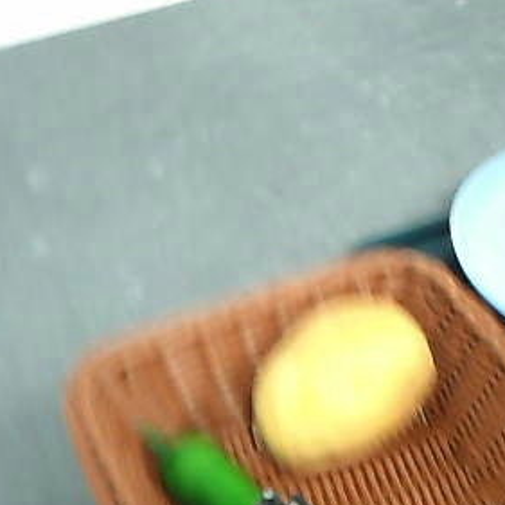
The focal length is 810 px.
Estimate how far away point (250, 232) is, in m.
0.525
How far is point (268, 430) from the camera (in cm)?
36.0
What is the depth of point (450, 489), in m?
0.380
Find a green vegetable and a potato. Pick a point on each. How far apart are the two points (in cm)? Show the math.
Green vegetable: at (202, 478), depth ≈ 35.3 cm
Potato: at (349, 374), depth ≈ 35.2 cm
Difference in the image plane ≈ 7.8 cm
Depth difference = 35.3 - 35.2 = 0.1 cm
Total distance = √(difference in the image plane² + depth difference²) = √(7.8² + 0.1²) = 7.8 cm
